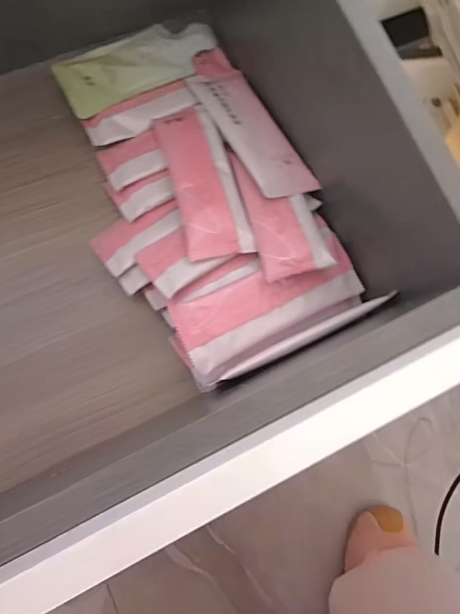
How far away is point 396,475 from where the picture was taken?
49.1 cm

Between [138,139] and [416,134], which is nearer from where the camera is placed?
[416,134]

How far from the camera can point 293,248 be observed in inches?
12.55

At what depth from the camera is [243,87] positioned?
37.5 centimetres

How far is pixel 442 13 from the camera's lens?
0.378m

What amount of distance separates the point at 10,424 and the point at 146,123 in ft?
0.977

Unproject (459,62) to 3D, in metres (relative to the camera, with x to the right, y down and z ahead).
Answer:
(0.222, -0.236, 0.381)

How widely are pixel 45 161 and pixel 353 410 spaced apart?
0.417 metres

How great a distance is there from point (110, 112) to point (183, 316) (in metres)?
0.215

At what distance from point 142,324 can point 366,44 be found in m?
0.272

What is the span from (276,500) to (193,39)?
1.684ft

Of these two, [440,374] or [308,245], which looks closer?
[440,374]

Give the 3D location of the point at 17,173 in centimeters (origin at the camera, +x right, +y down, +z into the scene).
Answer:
(-22.7, -14.2, 42.1)

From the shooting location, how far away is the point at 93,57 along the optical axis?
15.14 inches

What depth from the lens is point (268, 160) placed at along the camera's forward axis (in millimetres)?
341

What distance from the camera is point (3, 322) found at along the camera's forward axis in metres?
0.352

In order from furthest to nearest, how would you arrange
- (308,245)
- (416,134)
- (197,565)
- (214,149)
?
(197,565) → (214,149) → (308,245) → (416,134)

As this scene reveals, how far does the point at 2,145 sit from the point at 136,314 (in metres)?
0.234

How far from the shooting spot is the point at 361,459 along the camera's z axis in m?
0.488

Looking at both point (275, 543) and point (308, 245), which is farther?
point (275, 543)

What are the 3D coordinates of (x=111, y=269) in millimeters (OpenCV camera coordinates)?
(-104, -32, 346)

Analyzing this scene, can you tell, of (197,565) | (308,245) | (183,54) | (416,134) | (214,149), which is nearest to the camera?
(416,134)

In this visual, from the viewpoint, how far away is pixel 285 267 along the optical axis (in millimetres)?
316
